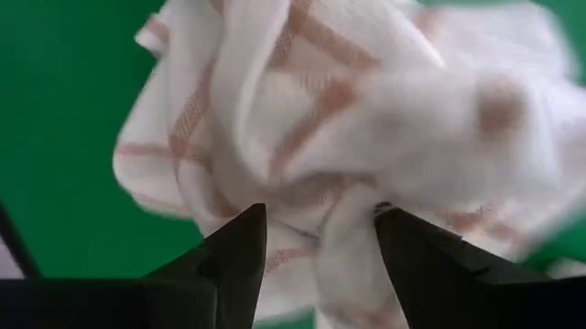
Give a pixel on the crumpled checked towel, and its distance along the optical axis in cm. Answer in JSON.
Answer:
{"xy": [301, 174], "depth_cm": 10.7}

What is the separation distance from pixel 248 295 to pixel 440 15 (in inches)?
4.34

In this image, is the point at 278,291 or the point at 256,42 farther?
the point at 278,291

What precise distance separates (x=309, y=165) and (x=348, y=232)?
0.103 ft

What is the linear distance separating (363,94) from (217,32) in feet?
0.190

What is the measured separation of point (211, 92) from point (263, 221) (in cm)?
5.0

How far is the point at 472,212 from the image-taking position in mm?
108

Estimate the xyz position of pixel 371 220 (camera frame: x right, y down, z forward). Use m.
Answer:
(0.028, 0.021, 0.112)

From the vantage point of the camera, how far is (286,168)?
0.107 m

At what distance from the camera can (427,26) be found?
0.327 ft

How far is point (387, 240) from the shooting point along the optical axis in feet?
0.323

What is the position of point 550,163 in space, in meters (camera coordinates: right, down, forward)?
(0.088, -0.001, 0.102)

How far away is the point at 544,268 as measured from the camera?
5.72 inches

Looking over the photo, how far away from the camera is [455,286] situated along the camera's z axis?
6.4 cm

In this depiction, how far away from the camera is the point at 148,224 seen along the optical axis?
19.2 cm

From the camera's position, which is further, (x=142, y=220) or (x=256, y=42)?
(x=142, y=220)

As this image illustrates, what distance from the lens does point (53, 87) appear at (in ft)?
0.538
